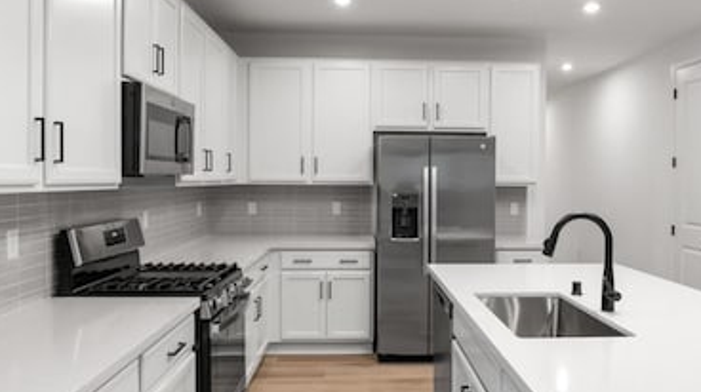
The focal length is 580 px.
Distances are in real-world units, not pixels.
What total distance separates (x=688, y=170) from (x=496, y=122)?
178 cm

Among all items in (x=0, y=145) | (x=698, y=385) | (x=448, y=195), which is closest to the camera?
(x=698, y=385)

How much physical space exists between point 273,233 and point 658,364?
13.1ft

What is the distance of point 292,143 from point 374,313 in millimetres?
1522

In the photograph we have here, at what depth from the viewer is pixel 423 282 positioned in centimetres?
438

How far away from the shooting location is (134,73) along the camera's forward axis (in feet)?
8.22

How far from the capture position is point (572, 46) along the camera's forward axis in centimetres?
540

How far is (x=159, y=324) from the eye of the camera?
200cm

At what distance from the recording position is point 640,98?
580 cm

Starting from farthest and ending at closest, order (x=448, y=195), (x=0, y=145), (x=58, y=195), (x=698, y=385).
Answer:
(x=448, y=195) → (x=58, y=195) → (x=0, y=145) → (x=698, y=385)

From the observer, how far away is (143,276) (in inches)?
111

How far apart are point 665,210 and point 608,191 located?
1397mm

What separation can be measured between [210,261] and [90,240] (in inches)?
36.4

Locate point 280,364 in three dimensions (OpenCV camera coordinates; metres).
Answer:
(-0.51, 1.26, 4.37)

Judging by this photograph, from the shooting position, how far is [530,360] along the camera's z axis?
1.46 meters

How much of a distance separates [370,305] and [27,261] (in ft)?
8.70

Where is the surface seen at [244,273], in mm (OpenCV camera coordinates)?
(-614, 455, 3479)

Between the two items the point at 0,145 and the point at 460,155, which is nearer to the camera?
the point at 0,145

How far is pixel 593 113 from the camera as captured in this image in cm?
715

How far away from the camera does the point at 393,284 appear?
4398 mm

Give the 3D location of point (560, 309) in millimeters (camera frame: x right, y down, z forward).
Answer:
(869, 466, 2335)

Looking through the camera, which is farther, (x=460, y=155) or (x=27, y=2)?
(x=460, y=155)

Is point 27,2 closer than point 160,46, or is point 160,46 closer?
point 27,2
